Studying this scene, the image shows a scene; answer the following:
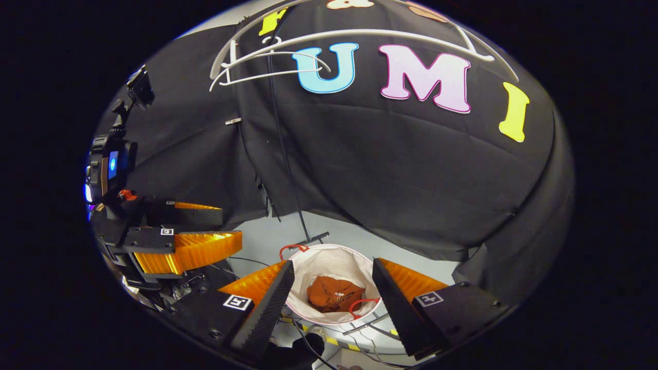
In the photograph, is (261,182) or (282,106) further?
(261,182)

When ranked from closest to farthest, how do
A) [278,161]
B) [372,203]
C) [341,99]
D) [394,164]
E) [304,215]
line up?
[341,99]
[394,164]
[372,203]
[278,161]
[304,215]

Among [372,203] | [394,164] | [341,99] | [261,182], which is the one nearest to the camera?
[341,99]

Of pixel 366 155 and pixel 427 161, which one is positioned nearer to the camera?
pixel 427 161

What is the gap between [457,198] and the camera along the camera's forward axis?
0.601 meters

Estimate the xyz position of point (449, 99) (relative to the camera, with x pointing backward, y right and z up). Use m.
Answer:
(-0.374, 0.418, 0.363)

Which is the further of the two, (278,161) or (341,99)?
(278,161)

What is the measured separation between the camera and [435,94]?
39.2 centimetres

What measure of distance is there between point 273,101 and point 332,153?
1.328 feet

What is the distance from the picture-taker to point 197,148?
2.506 feet

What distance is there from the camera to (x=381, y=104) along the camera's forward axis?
527mm

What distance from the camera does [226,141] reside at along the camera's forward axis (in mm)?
858

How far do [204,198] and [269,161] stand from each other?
24.54 inches

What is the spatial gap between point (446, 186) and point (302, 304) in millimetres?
799

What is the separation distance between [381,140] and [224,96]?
3.149 feet

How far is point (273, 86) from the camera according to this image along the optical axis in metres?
0.444

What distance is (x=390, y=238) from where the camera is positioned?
3.440 feet

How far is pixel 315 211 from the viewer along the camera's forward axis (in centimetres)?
124.7

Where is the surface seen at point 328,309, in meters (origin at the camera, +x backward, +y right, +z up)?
(-0.602, -0.010, -0.673)

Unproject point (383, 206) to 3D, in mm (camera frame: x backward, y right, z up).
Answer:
(-876, 292, -105)

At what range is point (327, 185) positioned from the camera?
96.3 centimetres

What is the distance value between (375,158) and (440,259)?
1011mm

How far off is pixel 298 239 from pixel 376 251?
59.2cm
